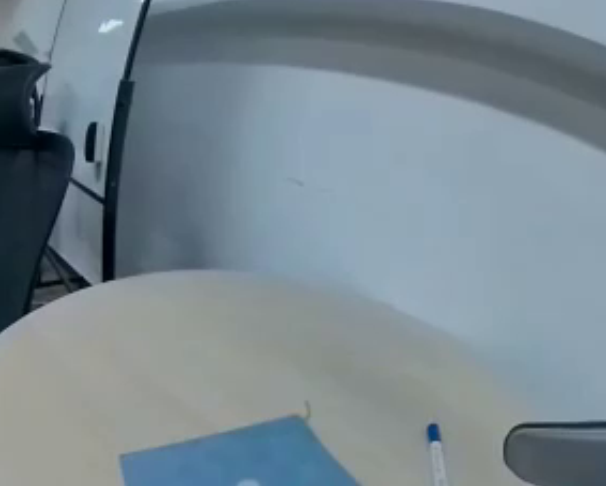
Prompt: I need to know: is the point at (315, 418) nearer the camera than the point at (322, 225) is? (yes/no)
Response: yes

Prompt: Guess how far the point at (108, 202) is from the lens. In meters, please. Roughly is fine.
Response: Judging by eye, the point at (108, 202) is 0.90 meters from the camera.

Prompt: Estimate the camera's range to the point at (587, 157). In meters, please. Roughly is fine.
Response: The point at (587, 157) is at a depth of 0.64 meters.

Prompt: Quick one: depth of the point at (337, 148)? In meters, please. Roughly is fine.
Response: The point at (337, 148) is at a depth of 1.04 meters.

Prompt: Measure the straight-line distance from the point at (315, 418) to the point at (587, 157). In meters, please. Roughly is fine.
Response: The straight-line distance between the point at (315, 418) and the point at (587, 157) is 0.87 meters.

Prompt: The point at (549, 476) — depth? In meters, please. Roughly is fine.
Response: Along the camera's viewing axis, the point at (549, 476) is 0.08 meters out.

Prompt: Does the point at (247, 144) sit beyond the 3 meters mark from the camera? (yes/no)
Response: no

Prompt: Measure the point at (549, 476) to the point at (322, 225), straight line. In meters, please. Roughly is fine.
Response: Between the point at (549, 476) and the point at (322, 225), the distance is 1.00 meters.

